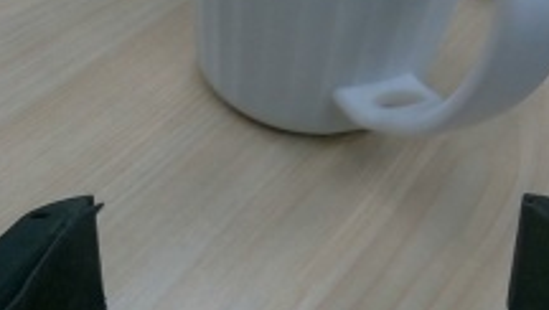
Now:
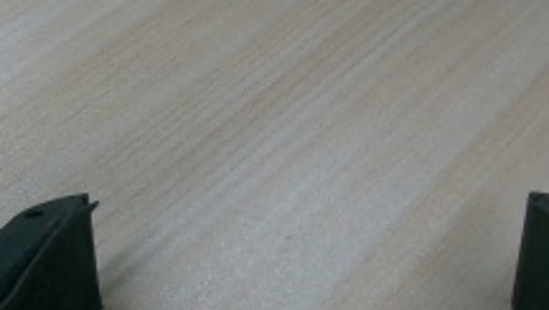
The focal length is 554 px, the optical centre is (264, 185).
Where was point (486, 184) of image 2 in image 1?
out of view
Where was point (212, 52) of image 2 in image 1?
out of view
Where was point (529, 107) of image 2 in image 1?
out of view
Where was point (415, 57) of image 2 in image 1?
hidden
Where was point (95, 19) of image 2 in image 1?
out of view
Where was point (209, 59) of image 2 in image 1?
out of view
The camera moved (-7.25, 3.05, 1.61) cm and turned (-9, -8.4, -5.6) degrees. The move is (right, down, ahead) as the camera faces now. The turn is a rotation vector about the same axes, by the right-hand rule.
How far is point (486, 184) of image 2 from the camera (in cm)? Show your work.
Same point in image 1: out of view, so can't triangulate
Depth by eye ≈ 12.0 cm
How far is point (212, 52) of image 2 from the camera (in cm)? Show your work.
Same point in image 1: out of view, so can't triangulate
Depth by eye ≈ 13.7 cm
